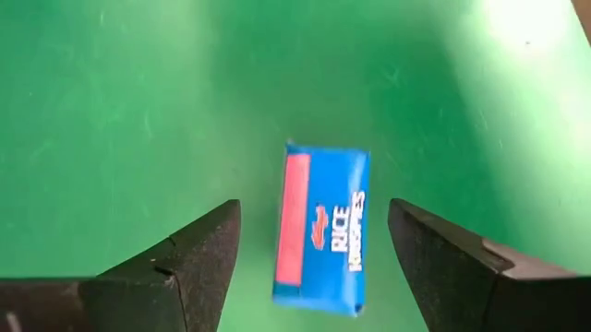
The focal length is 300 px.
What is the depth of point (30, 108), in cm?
25.7
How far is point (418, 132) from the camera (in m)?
0.269
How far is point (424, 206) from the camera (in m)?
0.259
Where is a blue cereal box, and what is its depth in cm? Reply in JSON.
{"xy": [319, 282], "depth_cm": 11.9}
